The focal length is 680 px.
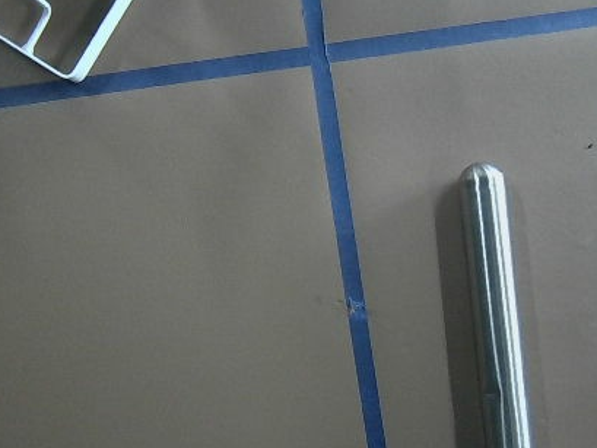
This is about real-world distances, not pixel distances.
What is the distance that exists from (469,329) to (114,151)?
0.21 meters

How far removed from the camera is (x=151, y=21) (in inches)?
13.92

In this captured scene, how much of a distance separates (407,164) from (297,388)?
133 millimetres

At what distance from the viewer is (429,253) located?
0.36m

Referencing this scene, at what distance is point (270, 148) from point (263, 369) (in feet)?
0.38

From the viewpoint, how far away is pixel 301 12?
0.35 m

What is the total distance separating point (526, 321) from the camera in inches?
14.03

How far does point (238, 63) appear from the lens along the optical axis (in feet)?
1.16

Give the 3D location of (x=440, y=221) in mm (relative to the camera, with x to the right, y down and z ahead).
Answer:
(75, -2, 355)

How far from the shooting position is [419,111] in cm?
35.3

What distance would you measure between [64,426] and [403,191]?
0.705 feet

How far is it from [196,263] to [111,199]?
5.4 centimetres

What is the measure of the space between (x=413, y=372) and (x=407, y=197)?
94 millimetres

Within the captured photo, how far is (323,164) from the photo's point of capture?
0.35 m

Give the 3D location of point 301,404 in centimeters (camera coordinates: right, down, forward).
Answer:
(0.2, 9.6, 36.0)

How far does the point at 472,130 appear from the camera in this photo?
35.3 cm

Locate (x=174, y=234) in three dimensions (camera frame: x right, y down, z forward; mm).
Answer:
(-64, 5, 358)

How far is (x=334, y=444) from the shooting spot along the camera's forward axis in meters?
0.36
